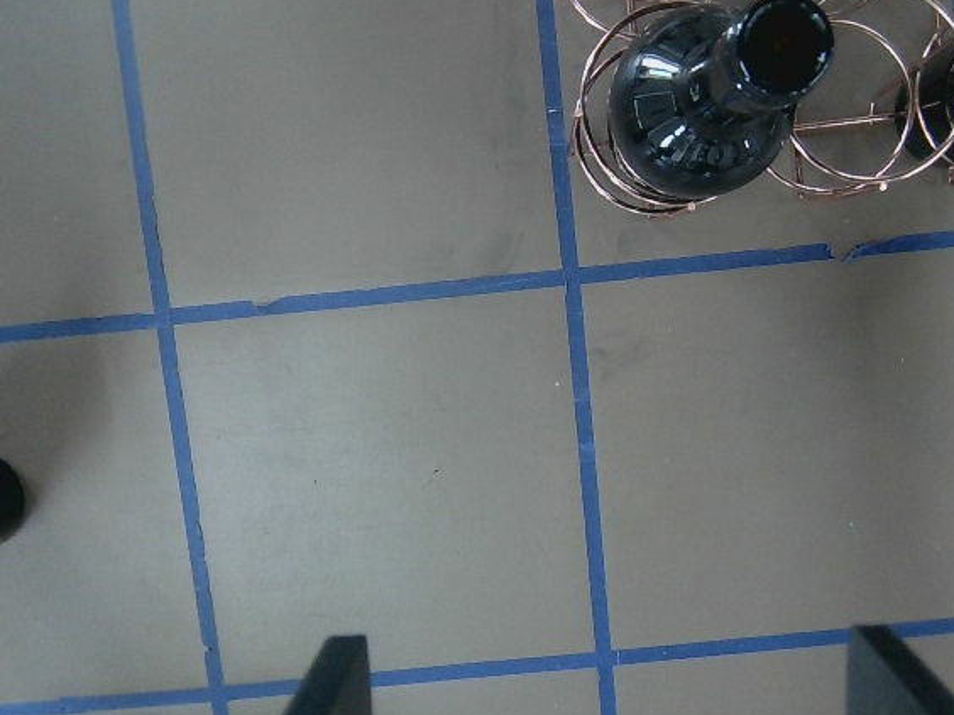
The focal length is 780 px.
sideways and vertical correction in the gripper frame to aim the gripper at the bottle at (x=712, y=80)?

4.1 centimeters to the right / 13.8 centimeters up.

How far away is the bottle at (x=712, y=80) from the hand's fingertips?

17.5 centimeters.

